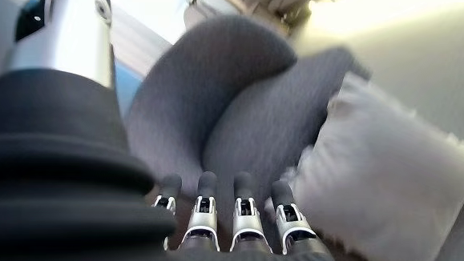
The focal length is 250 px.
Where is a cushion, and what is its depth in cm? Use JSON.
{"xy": [383, 182], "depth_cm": 55.1}
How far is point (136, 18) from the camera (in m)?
1.997
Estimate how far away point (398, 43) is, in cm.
108.0
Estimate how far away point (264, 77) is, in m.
1.002
